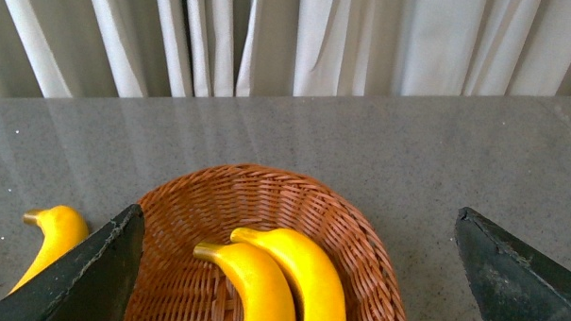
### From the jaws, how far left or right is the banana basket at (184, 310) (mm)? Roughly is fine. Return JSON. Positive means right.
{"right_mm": -80}

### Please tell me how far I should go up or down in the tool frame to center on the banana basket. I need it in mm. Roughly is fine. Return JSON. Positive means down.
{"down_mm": 219}

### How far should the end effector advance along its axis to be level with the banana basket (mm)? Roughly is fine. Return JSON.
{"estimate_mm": 123}

